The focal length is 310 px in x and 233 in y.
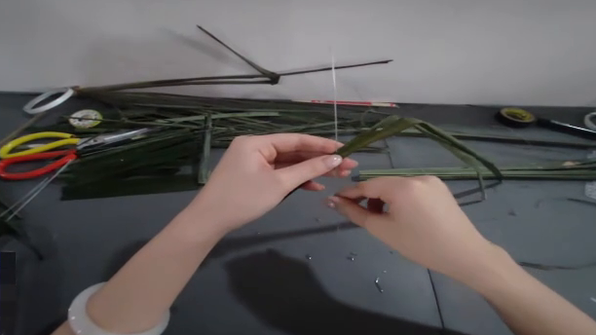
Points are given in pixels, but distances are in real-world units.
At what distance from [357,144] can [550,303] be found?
18.9cm

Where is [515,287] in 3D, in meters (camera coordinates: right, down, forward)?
(0.141, 0.103, 0.202)

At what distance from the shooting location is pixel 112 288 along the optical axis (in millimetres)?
196

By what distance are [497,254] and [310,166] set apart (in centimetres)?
14.7

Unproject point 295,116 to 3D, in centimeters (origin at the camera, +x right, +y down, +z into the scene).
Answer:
(-0.5, -11.1, 51.9)

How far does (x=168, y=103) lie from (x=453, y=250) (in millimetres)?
520

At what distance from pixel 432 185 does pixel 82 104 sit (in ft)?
1.983

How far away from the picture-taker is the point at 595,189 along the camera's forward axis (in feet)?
1.548

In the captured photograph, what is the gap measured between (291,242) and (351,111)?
1.103 ft

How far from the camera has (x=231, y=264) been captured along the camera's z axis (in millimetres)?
339

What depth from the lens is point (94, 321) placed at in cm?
19.2

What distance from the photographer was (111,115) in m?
0.509

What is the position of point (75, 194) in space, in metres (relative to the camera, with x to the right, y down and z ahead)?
(-0.302, 0.049, 0.405)

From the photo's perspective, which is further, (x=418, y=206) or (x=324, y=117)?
(x=324, y=117)

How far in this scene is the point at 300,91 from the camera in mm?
562

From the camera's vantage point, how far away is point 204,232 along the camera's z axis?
193mm

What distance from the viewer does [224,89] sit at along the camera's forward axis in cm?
54.3

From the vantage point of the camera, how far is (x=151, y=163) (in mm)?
425

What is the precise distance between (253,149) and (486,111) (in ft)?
1.844
